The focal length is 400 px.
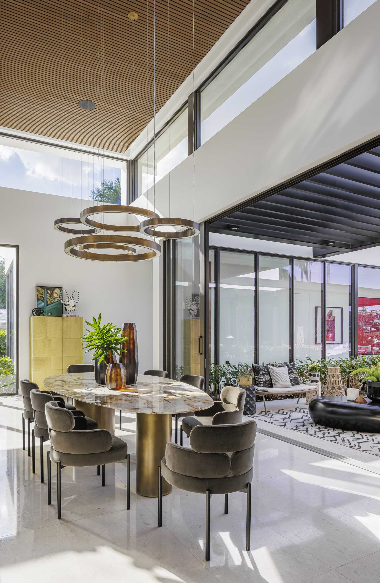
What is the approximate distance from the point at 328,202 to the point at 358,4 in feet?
8.56

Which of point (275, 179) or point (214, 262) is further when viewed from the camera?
point (214, 262)

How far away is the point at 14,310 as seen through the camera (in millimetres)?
7824

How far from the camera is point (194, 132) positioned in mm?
6145

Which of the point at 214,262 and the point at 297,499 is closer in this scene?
the point at 297,499

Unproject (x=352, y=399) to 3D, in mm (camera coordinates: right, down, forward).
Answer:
(2391, 1582, 5855)

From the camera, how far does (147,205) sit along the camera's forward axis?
7609 millimetres

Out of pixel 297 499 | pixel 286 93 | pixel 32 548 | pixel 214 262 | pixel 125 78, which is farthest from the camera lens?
pixel 214 262

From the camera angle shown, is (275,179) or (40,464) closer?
(40,464)

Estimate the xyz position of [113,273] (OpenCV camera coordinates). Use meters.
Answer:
(-1.70, -0.40, 8.84)

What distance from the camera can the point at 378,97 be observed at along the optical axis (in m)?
3.05

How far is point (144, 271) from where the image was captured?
9.20 m

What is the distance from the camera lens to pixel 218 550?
2455 mm

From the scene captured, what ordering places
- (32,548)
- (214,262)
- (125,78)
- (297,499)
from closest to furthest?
(32,548) → (297,499) → (125,78) → (214,262)

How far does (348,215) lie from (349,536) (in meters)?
4.89

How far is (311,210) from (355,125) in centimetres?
288

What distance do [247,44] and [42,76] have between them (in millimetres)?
3018

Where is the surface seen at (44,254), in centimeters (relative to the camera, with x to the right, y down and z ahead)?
(-296, -74, 811)

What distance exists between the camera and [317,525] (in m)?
2.78

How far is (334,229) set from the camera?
7.22 meters

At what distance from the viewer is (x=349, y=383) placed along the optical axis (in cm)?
887

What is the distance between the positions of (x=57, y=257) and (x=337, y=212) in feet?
17.9

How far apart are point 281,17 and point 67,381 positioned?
4.71 metres
